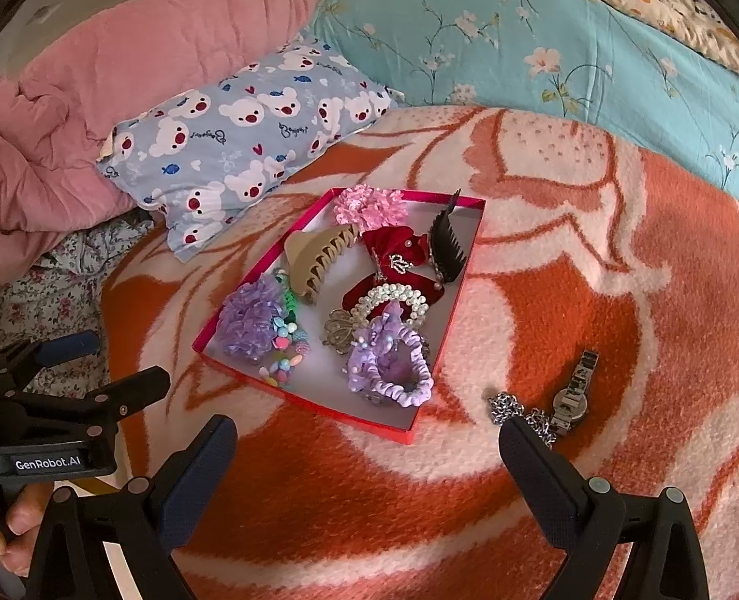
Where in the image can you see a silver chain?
(507, 408)

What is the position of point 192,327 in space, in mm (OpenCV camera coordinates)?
(-201, 28, 321)

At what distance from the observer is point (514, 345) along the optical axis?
0.806 ft

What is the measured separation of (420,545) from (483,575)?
1.81 inches

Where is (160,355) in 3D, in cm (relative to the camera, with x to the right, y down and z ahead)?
(-24.7, 6.0, 31.4)

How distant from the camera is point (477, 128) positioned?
480 millimetres

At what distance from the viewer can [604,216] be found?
32.9cm

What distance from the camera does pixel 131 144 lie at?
370 mm

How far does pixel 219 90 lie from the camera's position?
0.415 m

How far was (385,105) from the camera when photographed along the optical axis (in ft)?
1.983

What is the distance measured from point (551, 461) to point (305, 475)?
175 mm

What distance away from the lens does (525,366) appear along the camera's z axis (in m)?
0.233

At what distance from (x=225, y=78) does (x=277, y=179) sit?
237 millimetres

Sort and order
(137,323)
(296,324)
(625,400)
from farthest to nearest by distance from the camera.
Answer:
(137,323), (296,324), (625,400)

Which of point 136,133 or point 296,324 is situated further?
point 136,133

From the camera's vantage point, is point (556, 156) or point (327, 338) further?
point (556, 156)

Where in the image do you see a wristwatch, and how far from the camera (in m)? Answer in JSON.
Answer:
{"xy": [574, 393], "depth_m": 0.205}

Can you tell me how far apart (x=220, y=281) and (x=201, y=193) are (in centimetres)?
17.5

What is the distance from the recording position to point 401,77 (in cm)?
56.0

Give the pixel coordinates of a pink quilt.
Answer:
(49, 126)

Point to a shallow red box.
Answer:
[303,395]
